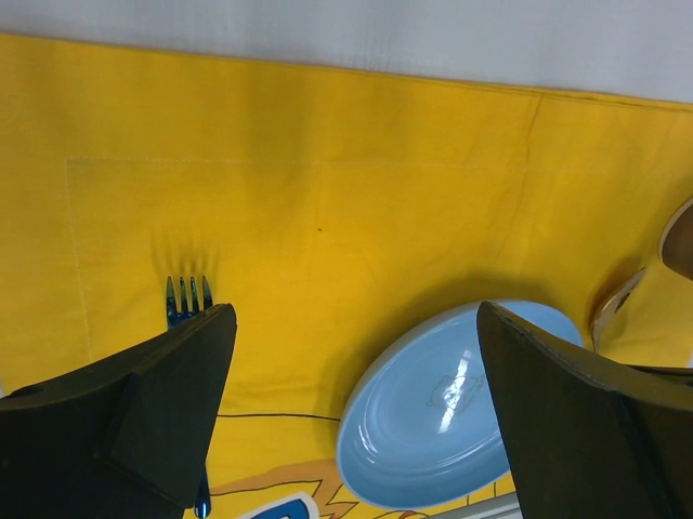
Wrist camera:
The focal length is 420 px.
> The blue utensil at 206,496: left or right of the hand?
left
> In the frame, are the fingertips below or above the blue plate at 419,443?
above
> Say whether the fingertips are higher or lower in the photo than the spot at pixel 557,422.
higher
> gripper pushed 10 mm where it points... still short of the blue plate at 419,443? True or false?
true
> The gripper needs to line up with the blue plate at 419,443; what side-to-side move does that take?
53 mm to the right
